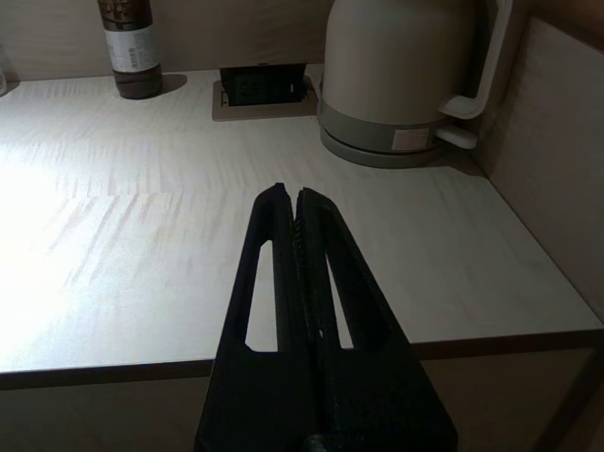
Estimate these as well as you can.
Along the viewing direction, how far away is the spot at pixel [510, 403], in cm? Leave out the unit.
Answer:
39.3
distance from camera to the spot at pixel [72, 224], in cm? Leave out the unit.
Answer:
42.6
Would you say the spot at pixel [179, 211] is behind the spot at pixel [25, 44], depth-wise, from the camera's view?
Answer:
No.
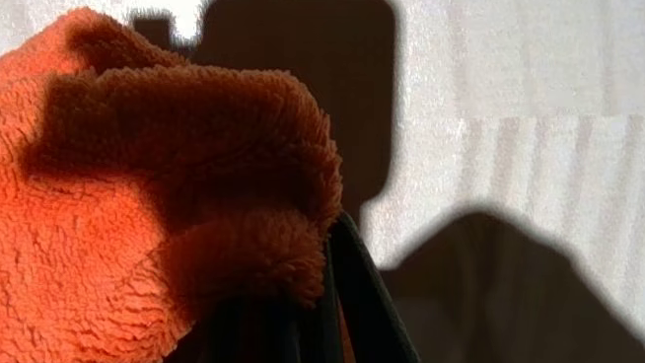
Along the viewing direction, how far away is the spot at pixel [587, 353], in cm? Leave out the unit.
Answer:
18.2
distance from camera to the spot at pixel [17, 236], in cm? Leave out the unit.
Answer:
10.0
